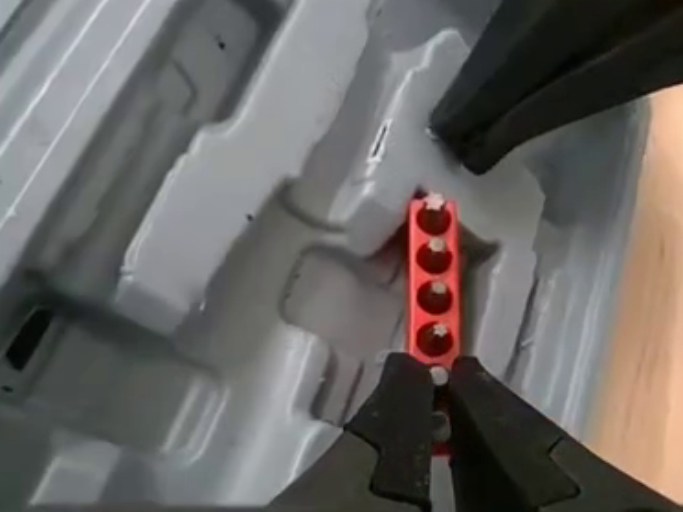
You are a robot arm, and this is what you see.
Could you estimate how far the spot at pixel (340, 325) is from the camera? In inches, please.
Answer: 4.4 in
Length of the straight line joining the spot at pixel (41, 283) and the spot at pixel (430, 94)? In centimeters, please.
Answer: 7.9 cm
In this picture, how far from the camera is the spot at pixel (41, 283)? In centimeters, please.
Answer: 9.0 cm
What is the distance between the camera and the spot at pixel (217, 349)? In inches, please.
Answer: 4.0 in
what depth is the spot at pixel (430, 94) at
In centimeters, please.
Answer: 12.1 cm
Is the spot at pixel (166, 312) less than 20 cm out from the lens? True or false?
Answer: true
